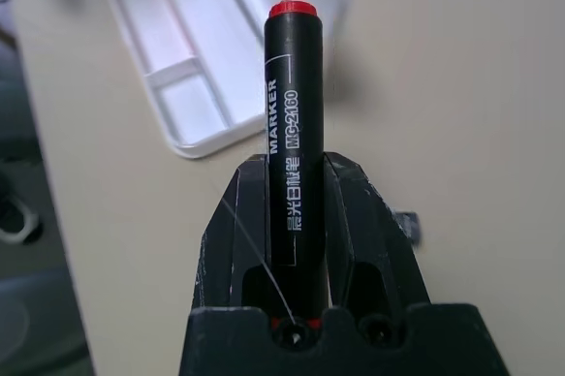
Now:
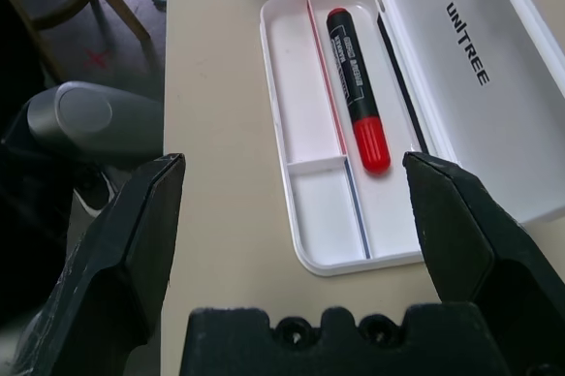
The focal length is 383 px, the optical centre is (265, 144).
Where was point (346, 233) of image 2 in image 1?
[209, 118]
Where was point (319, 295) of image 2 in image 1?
[196, 175]
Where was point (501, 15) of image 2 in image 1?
out of view
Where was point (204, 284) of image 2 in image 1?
[95, 196]
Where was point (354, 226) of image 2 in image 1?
[214, 111]
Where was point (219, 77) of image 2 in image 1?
[70, 23]
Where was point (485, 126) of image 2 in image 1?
out of view
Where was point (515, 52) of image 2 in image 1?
out of view
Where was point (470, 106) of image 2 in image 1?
out of view
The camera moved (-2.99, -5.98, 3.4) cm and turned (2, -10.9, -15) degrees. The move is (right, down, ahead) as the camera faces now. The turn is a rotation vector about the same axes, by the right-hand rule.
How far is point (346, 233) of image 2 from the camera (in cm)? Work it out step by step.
In image 1: (209, 118)
Lens distortion: small
With the camera's turn undone = (209, 118) rotated by (-2, 10.9, 15) degrees = (288, 127)
Parallax in y = 127 - 233 = -106 px
Pixels from centre = 127 - 144 = -17 px
Depth = (focal length · move down - pixels from centre · move ahead) / parallax = (383 · (-5.98) - (-17) · 3.4) / (-106) = (-2290.34 - (-57.8)) / (-106) = -2232.54 / (-106) = 21.1 cm
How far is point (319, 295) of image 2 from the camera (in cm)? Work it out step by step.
In image 1: (196, 175)
Lens distortion: small
With the camera's turn undone = (196, 175) rotated by (-2, 10.9, 15) degrees = (261, 178)
Parallax in y = 178 - 295 = -117 px
Pixels from centre = 178 - 144 = 34 px
Depth = (focal length · move down - pixels from centre · move ahead) / parallax = (383 · (-5.98) - 34 · 3.4) / (-117) = (-2290.34 - 115.6) / (-117) = -2405.94 / (-117) = 20.6 cm
